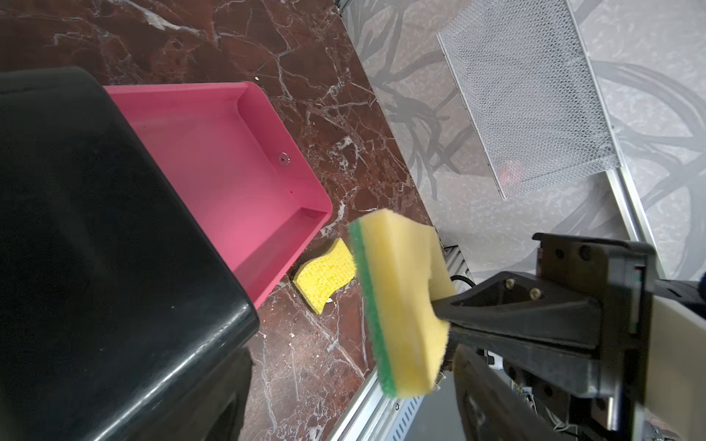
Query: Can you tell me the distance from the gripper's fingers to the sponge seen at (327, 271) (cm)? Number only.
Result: 31.1
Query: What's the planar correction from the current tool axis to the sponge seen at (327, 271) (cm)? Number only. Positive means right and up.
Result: -3.9, -16.5
